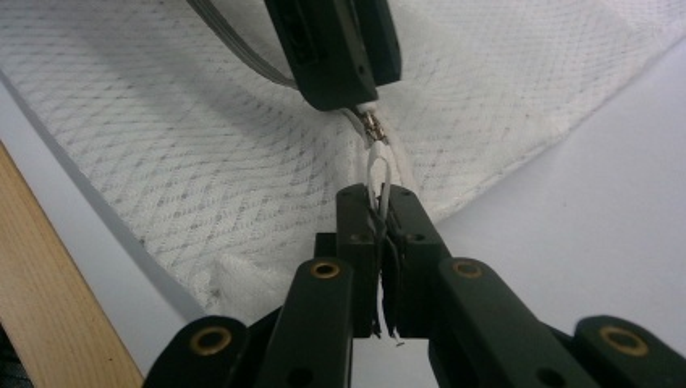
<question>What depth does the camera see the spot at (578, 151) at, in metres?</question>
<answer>0.180 m.</answer>
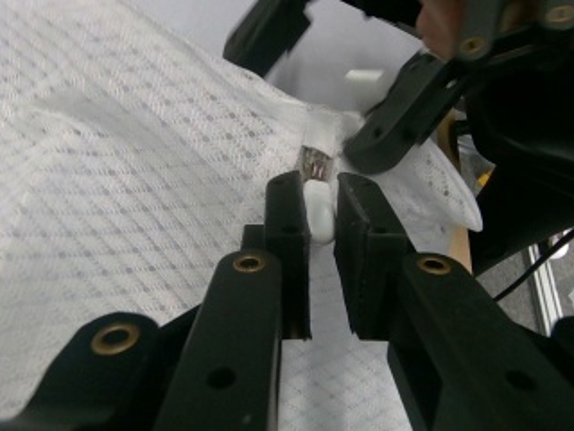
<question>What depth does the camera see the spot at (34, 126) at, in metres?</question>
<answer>0.145 m.</answer>
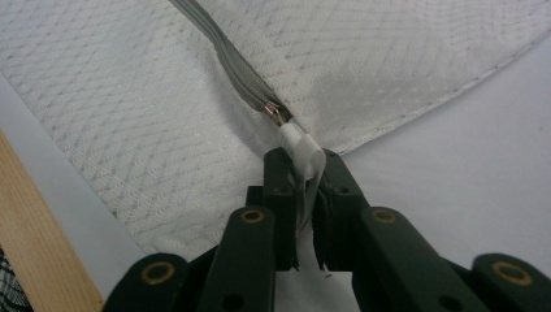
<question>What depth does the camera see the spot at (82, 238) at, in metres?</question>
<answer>0.116 m.</answer>
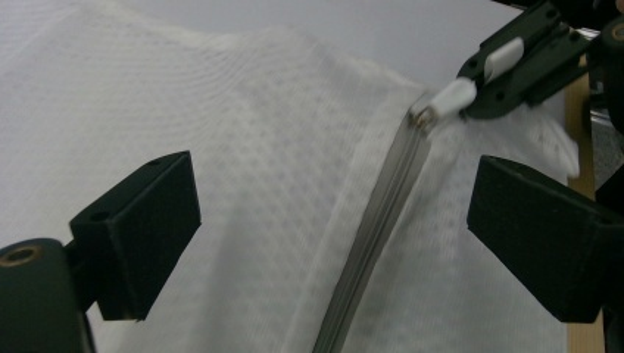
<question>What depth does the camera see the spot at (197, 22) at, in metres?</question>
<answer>0.207 m.</answer>
